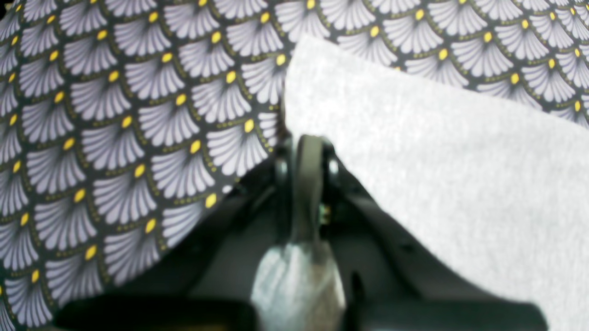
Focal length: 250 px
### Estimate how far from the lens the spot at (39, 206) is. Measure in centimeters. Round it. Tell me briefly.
The spot at (39, 206) has a depth from the camera of 12 cm.

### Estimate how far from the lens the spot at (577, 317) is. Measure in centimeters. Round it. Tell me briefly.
The spot at (577, 317) has a depth from the camera of 11 cm.

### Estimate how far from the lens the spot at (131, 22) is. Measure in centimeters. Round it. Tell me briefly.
The spot at (131, 22) has a depth from the camera of 14 cm.

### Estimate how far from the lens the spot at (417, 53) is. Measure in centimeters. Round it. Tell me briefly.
The spot at (417, 53) has a depth from the camera of 14 cm.

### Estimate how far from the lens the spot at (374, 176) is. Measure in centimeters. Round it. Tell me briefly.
The spot at (374, 176) has a depth from the camera of 12 cm.

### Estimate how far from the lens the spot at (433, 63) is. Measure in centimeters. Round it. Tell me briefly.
The spot at (433, 63) has a depth from the camera of 13 cm.

